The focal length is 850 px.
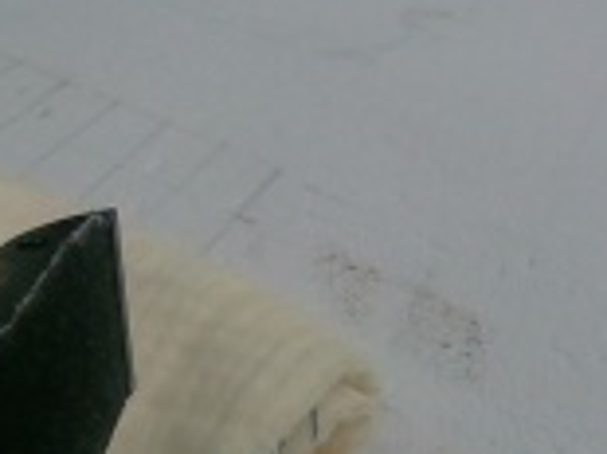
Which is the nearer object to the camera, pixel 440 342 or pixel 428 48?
pixel 440 342

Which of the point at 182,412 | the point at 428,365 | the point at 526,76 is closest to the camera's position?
the point at 182,412

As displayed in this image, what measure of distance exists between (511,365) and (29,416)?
5.73 inches

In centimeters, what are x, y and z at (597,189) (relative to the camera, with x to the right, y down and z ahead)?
(9.0, -1.1, 25.4)

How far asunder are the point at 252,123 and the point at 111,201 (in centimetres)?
5.4

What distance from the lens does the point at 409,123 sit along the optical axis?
10.74 inches

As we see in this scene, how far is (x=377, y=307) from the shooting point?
21.5 cm

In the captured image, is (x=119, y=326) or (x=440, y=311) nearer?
(x=119, y=326)

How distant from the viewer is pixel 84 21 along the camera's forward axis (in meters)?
0.302

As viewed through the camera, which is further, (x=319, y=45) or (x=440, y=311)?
(x=319, y=45)

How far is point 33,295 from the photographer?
0.083 metres

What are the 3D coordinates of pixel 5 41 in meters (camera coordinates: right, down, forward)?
(-0.099, -0.062, 0.291)

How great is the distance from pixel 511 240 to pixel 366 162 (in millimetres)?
50

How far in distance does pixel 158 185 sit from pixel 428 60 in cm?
11.3

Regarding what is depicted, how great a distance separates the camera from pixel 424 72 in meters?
0.295

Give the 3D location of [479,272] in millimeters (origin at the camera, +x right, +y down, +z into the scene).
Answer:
(48, 12, 227)

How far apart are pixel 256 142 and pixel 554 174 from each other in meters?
0.092

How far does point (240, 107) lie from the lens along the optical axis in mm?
272

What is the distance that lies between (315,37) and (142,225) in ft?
0.366

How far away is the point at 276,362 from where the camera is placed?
0.544 feet

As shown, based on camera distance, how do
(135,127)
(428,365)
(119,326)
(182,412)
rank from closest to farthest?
(119,326) → (182,412) → (428,365) → (135,127)

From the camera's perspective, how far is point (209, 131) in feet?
0.861

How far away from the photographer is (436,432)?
0.623 feet
